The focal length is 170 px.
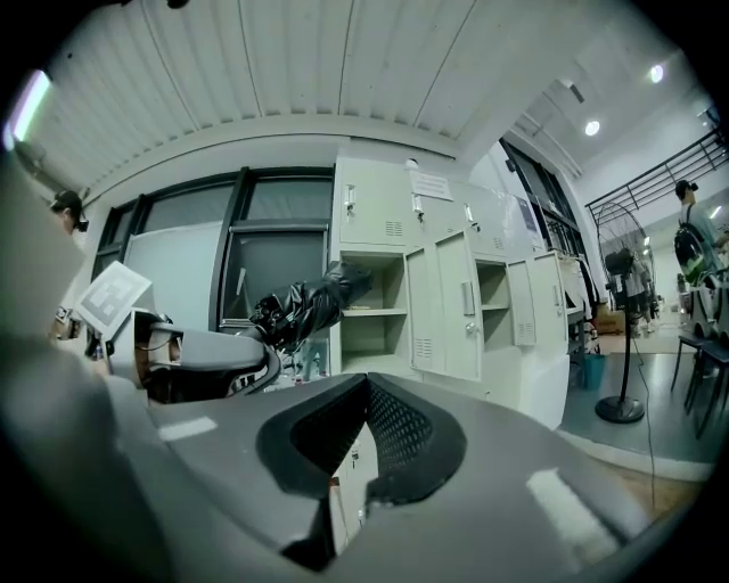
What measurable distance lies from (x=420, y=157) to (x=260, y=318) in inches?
69.04

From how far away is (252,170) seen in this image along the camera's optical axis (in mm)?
1340

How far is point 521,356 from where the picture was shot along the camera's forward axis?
656 millimetres

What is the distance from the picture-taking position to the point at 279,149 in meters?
1.22

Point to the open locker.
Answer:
(376,308)

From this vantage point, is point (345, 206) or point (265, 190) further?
point (265, 190)

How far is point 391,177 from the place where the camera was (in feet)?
2.24

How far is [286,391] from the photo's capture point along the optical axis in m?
0.08

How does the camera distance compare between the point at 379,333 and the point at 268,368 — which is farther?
the point at 379,333

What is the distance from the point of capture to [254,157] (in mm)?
1236

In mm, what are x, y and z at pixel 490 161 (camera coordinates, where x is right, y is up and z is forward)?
(1444, 1497, 1480)

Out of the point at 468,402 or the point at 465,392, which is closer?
the point at 468,402

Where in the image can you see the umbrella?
[302,308]

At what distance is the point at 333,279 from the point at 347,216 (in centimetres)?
43.0

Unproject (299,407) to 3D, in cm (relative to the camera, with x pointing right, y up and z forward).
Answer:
(-2.9, -5.1, 6.3)

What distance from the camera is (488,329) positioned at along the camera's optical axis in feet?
2.67

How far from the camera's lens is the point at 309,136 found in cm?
114.8

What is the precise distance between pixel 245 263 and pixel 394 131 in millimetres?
1742

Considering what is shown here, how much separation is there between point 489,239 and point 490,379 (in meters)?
0.65
